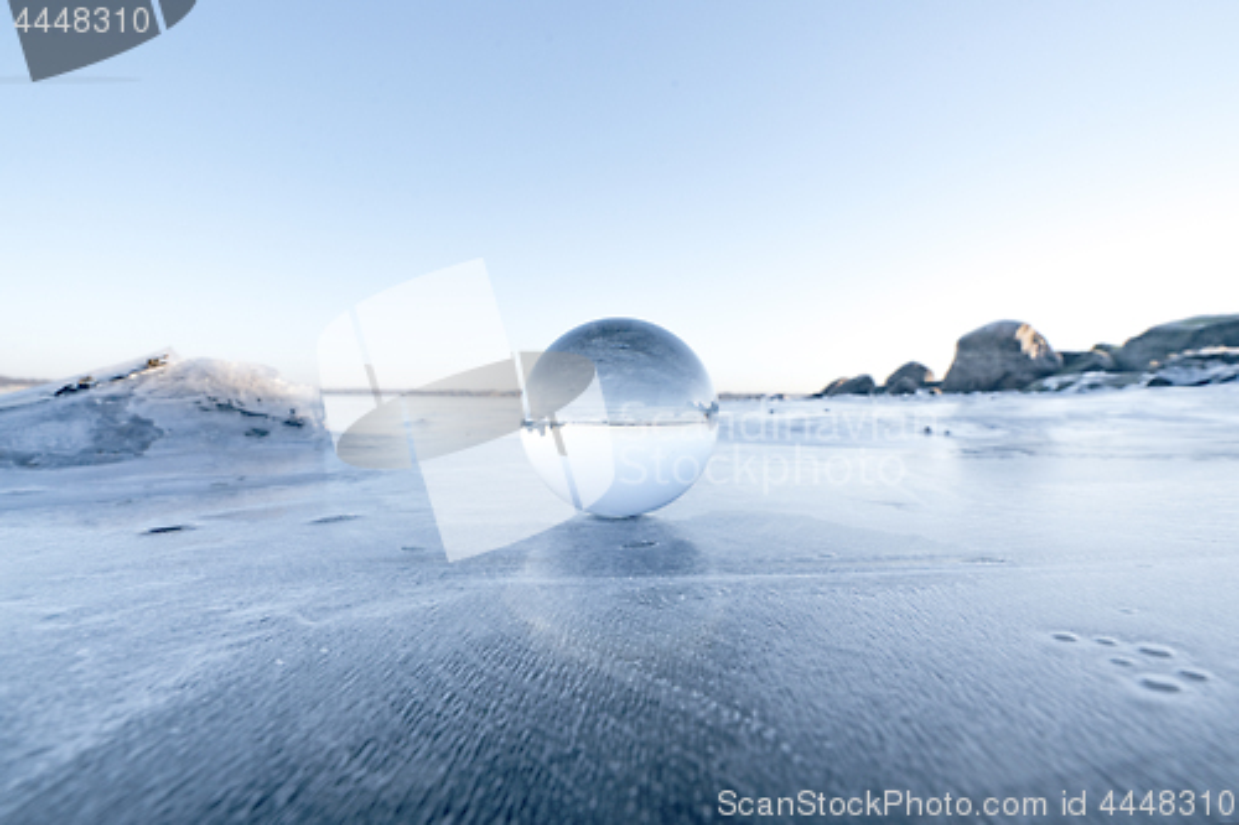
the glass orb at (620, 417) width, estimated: 8.0cm
